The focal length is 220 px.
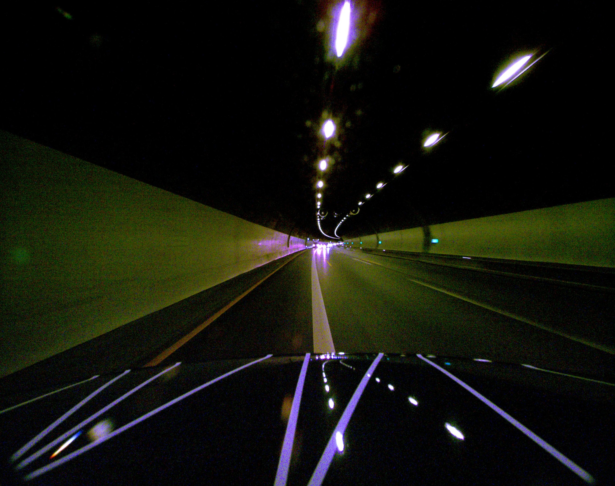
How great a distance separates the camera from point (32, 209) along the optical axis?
3.05m

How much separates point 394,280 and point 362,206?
83.6ft

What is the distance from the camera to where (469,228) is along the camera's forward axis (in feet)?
57.3

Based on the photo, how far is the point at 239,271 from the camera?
11.5 metres

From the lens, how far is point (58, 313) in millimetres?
3336

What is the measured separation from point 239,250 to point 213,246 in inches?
130

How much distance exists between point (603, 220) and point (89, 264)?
17.8 metres

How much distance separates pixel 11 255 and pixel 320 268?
1247 cm

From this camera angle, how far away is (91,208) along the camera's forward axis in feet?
12.6

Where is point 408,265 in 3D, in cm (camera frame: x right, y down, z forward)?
(740, 145, 1601)

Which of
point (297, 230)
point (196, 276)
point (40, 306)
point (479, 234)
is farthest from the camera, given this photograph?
point (297, 230)

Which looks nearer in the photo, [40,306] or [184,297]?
[40,306]

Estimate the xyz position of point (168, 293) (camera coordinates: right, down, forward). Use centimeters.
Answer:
(-375, 130, 578)

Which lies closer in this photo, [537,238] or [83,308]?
[83,308]

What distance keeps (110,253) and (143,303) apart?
134 centimetres

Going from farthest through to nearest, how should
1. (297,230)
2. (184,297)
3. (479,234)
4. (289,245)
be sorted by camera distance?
(297,230), (289,245), (479,234), (184,297)

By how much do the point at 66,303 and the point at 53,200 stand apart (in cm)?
162

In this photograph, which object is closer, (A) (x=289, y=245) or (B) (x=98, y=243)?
(B) (x=98, y=243)

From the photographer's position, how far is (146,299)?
5008 millimetres

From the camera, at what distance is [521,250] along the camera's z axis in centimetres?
1317

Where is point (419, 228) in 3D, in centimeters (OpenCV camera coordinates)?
(1304, -200, 2543)

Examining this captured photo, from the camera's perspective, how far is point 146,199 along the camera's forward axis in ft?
16.5

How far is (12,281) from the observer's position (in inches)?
113
